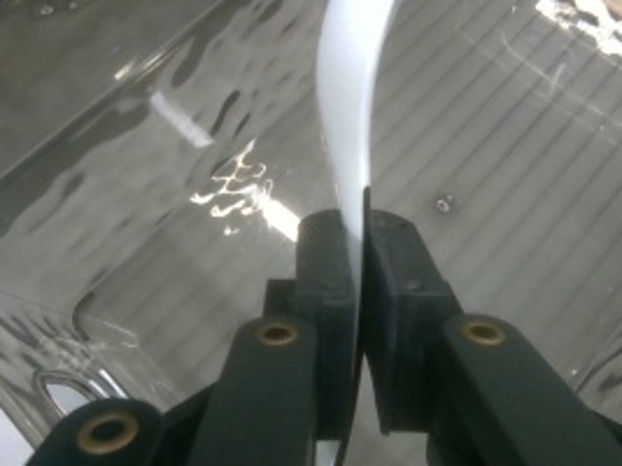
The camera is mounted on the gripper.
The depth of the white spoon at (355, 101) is 0.094 m.
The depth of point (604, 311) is 0.183 m.
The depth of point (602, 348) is 0.178 m.
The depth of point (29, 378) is 0.120 m.
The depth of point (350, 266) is 0.084 m.
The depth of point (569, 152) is 0.203 m.
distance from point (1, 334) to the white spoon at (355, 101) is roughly 0.103 m
